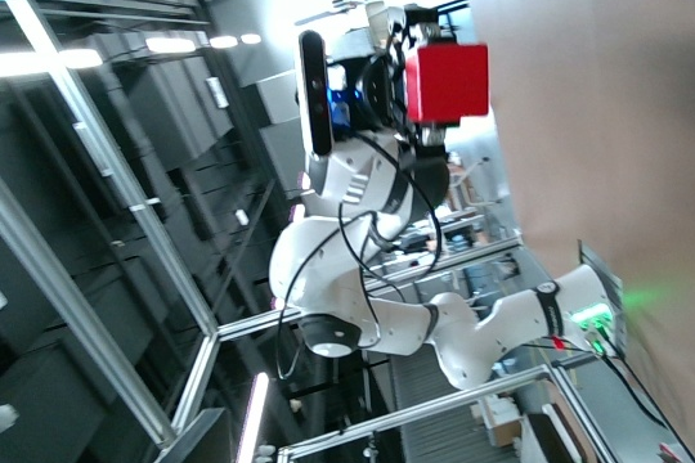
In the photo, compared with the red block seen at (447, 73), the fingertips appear lower.
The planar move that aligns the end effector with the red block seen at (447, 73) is 0.04 m right and 0.16 m up.
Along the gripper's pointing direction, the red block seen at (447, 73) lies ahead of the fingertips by 0.20 m.
